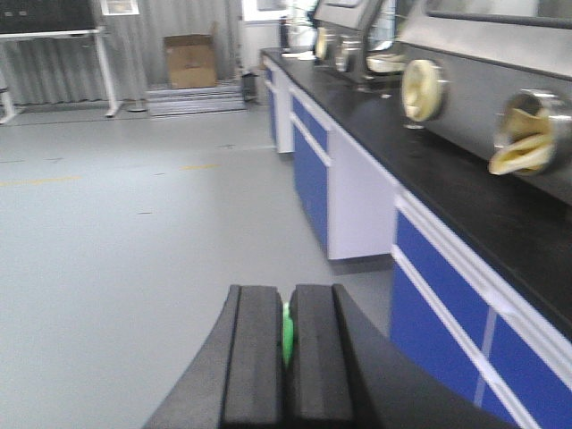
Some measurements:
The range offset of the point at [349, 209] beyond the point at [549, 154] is 1.05 m.
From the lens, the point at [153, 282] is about 1.88 m away.
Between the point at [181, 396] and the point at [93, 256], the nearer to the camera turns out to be the point at [181, 396].
